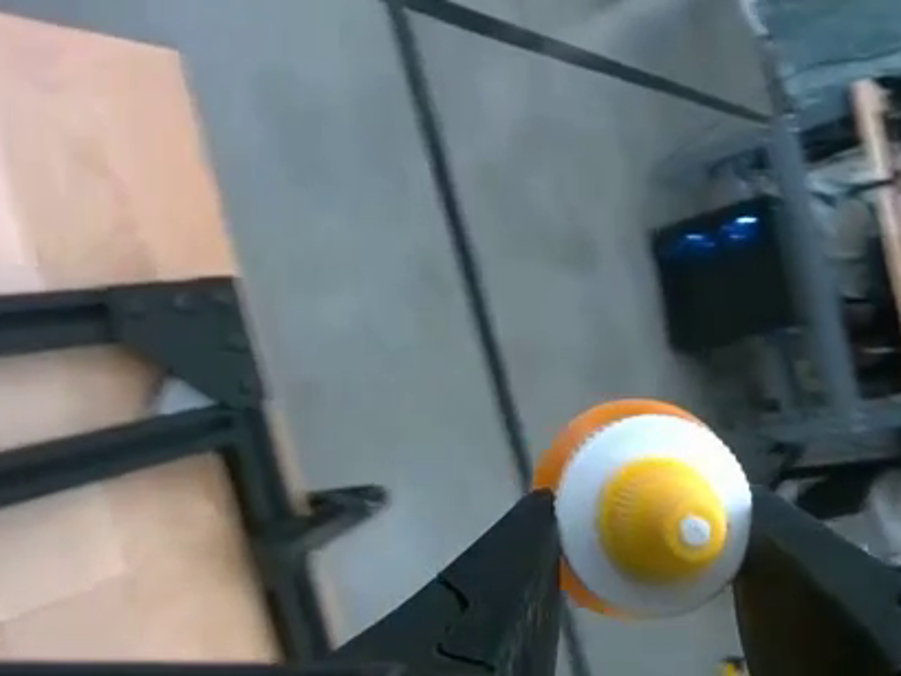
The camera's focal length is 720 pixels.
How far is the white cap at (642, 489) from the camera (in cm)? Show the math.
Actual size ~ 3.2 cm
Edges: (618, 401), (677, 613)
Size in pixels = sqrt((677 - 618)**2 + (613 - 401)**2) = 220 px
Distance from the camera = focal length * actual size / size in pixels = 720 * 3.2 / 220 = 10.5 cm
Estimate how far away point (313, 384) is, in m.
1.401
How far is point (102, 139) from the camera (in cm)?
30.8
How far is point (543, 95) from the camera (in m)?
2.335
